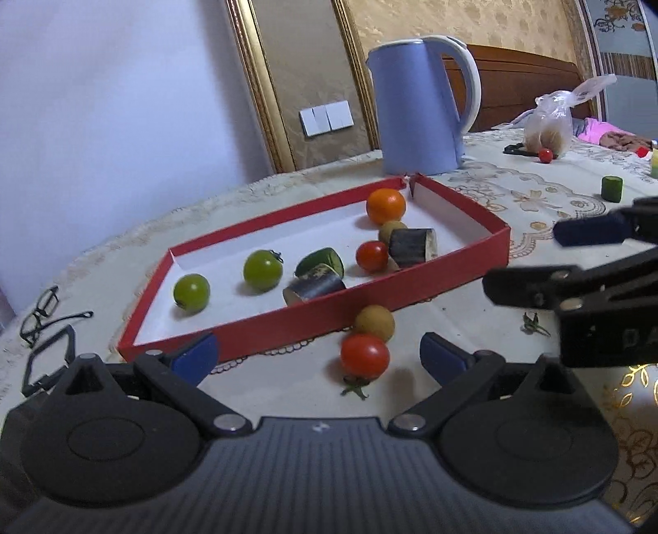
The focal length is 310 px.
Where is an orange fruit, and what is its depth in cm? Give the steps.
Location: (385, 204)
Edges: (366, 210), (405, 200)
Span in pixels = sqrt((405 - 366)**2 + (210 - 200)**2) = 40 px
Physical span ~ 4.3 cm
Distance = focal length * physical span / span in pixels = 310 * 4.3 / 40 = 33.3 cm
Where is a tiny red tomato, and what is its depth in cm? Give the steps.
Location: (364, 353)
Edges: (340, 353), (389, 359)
Span in pixels = sqrt((389 - 340)**2 + (359 - 353)**2) = 49 px
Physical span ~ 2.7 cm
Distance = focal length * physical span / span in pixels = 310 * 2.7 / 49 = 17.1 cm
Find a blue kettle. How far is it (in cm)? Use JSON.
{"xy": [421, 125], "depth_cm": 42.9}
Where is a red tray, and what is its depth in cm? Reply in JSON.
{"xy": [247, 323], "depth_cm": 18.5}
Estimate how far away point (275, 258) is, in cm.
26.5
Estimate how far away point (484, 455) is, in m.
0.045
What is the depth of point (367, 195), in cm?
36.3
